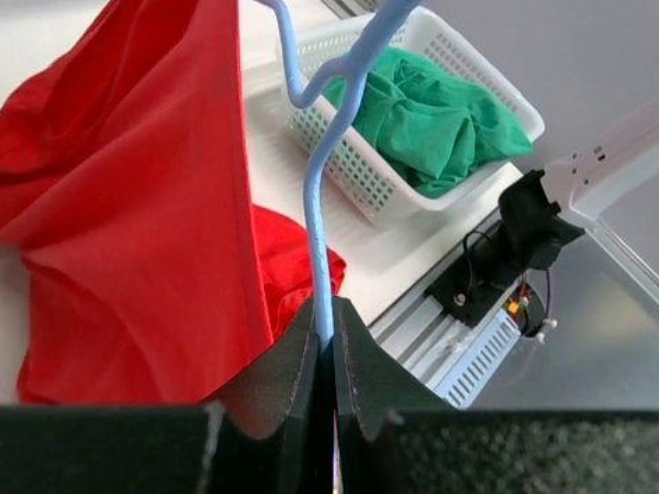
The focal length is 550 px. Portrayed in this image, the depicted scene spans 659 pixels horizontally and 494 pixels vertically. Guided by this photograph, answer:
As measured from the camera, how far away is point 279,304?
1.708 feet

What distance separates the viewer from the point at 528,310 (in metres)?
0.692

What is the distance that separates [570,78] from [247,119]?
0.497 metres

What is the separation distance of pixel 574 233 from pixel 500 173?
276mm

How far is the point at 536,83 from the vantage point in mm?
849

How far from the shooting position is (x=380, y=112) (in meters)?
0.597

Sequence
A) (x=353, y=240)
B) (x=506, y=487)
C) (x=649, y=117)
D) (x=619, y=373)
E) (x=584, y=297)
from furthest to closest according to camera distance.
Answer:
(x=584, y=297) > (x=619, y=373) > (x=353, y=240) > (x=649, y=117) > (x=506, y=487)

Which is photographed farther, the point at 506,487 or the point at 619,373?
the point at 619,373

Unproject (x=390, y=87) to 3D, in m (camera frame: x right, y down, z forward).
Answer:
(0.067, -0.176, 0.601)

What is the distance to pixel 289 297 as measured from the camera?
524 mm

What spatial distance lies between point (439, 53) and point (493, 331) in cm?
42.7

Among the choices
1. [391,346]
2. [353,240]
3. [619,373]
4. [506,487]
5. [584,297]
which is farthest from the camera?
[584,297]

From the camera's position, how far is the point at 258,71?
72.4 cm

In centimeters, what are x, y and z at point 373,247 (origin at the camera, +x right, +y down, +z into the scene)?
(5.1, 0.1, 63.8)

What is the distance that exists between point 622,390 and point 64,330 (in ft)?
2.124

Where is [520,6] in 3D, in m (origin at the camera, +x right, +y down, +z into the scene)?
(0.286, -0.362, 0.812)

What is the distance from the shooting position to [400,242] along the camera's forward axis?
662 millimetres

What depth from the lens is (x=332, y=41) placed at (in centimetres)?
67.3

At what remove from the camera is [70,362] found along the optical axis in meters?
0.392

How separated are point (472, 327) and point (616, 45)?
18.20 inches

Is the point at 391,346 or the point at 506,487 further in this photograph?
the point at 391,346

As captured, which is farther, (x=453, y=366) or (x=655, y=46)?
(x=655, y=46)

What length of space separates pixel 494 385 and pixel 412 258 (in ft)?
0.560
